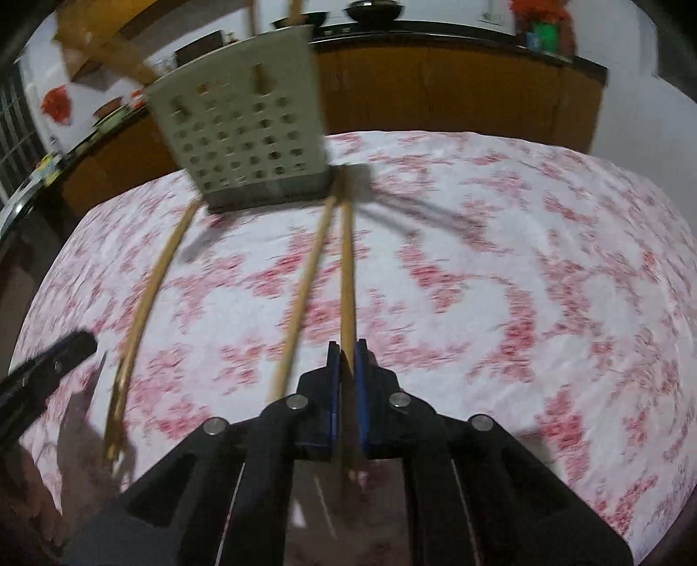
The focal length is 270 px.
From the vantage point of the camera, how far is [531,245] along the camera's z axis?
0.160 metres

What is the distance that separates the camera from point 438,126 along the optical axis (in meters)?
1.143

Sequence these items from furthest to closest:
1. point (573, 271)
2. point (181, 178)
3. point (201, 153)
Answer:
point (181, 178), point (201, 153), point (573, 271)

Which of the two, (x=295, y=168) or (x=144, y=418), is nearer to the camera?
(x=144, y=418)

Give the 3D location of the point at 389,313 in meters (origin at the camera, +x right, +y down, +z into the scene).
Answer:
(0.023, 0.016, 0.144)

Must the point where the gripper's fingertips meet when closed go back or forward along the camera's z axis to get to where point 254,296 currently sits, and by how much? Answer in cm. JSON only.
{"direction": "forward", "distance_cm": 3.4}

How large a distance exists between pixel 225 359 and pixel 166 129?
187 millimetres

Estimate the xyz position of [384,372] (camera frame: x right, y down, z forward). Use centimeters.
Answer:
(1.4, 3.2, 9.3)

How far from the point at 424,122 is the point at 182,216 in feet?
4.262

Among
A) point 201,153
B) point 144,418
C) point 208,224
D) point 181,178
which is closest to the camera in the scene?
point 144,418

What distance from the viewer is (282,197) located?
8.66 inches

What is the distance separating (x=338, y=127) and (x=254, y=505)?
1.437 m

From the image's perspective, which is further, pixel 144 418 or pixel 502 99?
pixel 502 99

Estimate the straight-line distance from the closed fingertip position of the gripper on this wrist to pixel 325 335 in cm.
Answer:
1.9

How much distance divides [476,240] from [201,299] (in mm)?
196

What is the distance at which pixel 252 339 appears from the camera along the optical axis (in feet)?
0.474

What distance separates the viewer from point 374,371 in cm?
9.2

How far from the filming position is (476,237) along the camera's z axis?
171 millimetres

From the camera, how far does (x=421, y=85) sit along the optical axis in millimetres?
979

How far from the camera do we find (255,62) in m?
0.121

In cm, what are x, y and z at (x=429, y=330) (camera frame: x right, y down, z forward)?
(4.3, 2.4, 13.4)

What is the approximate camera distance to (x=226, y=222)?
0.721 feet

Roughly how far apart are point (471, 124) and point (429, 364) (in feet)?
4.725

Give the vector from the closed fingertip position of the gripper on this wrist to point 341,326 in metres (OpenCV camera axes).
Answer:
(-0.004, -0.014, 0.012)

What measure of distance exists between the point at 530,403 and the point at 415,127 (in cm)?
139.6

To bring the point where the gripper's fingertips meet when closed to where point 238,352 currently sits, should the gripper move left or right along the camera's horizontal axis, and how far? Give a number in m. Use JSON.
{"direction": "left", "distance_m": 0.062}

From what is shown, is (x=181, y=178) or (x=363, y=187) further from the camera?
(x=181, y=178)
